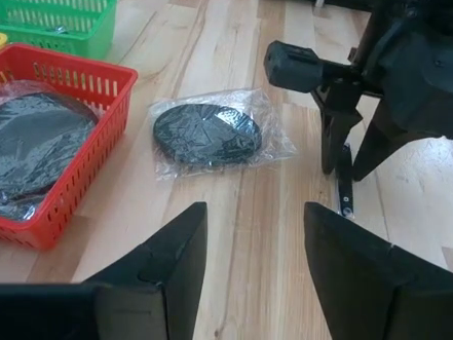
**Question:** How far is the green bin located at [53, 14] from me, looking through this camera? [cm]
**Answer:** 38.4 centimetres

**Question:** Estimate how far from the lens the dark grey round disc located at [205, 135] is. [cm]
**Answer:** 29.8 centimetres

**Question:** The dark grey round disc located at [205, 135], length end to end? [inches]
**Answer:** 3.9 inches

